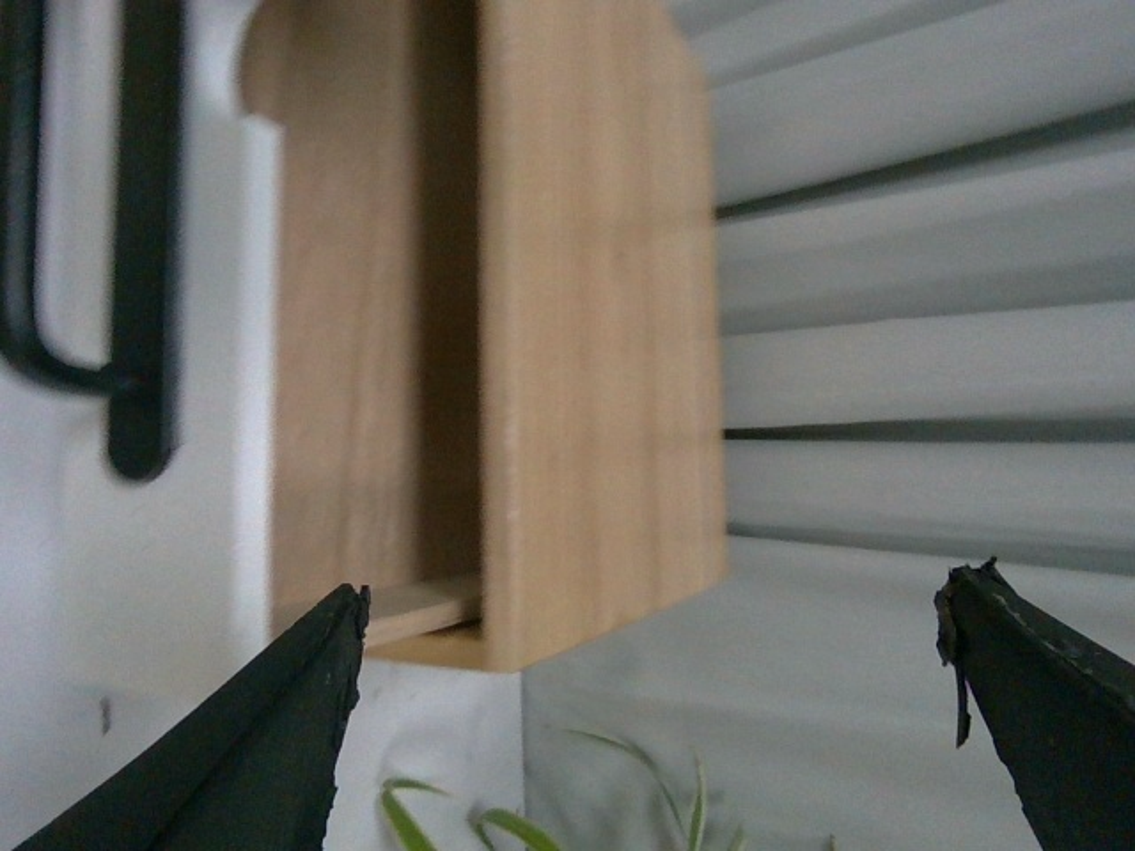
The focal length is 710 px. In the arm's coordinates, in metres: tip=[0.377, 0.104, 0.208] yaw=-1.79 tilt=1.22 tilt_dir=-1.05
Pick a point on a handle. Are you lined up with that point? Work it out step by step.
Handle: at (142, 231)
Going straight down, the gripper lands at: (228, 573)
Offset right in the image: about 0.005 m (measured parallel to the ground, though from here the point appears left of the landing spot)
Offset up in the image: about 0.081 m
Image right, in the arm's axes = (cos(yaw), sin(yaw)) = (cos(-1.79), sin(-1.79)) = (-0.217, -0.976)
Image up, in the arm's axes = (-sin(yaw), cos(yaw)) = (0.976, -0.217)
Move = offset right * image right + offset up * image up = 0.005 * (-0.217, -0.976) + 0.081 * (0.976, -0.217) = (0.078, -0.022) m
Goal = tip + move = (0.377, 0.104) + (0.078, -0.022) = (0.455, 0.082) m
Distance to move = sqrt(0.078^2 + (-0.022)^2) = 0.081 m
Lined up (within 0.02 m)? 0.081 >= 0.02, so no
